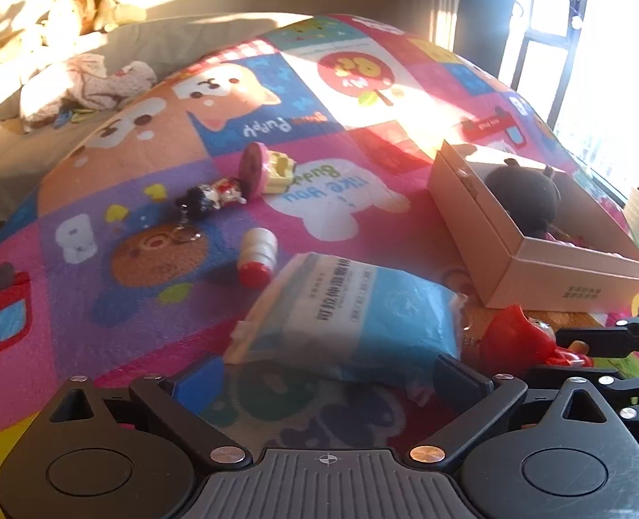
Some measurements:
The depth of pixel x=543, y=35 minus the depth of pixel x=444, y=103 comes out to 158.1 cm.
The difference in camera distance, pixel x=80, y=151 minus pixel x=144, y=407, is 22.8 cm.
The estimated depth of pixel x=367, y=125 from the camera is 45.8 cm.
